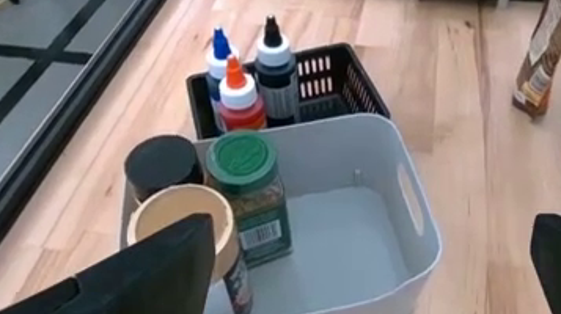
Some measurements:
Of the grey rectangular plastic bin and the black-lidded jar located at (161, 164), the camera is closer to the black-lidded jar.
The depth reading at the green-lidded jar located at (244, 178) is 30.8cm.
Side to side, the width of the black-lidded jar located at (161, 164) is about 4.2cm.
